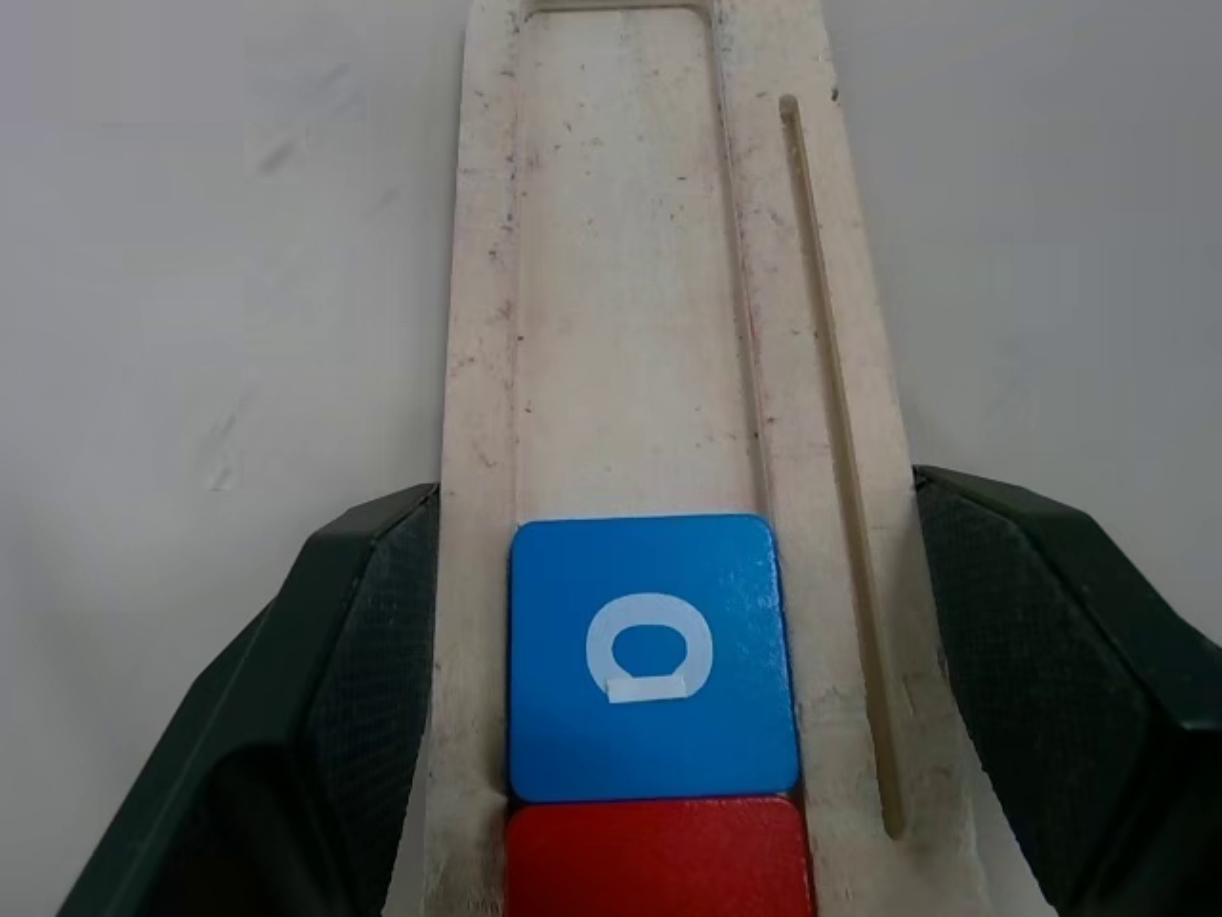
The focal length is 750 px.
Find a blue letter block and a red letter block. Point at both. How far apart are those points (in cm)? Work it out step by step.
Blue letter block: pixel (655, 656), depth ~ 8.7 cm
Red letter block: pixel (659, 858), depth ~ 7.8 cm
Gap in the image plane ~ 1.9 cm
Depth gap = 8.7 - 7.8 = 0.9 cm
Straight-line distance = sqrt(gap in the image plane**2 + depth gap**2) = sqrt(1.9**2 + 0.9**2) = 2.1 cm
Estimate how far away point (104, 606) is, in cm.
10.0
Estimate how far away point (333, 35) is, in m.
0.13
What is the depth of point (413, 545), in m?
0.09
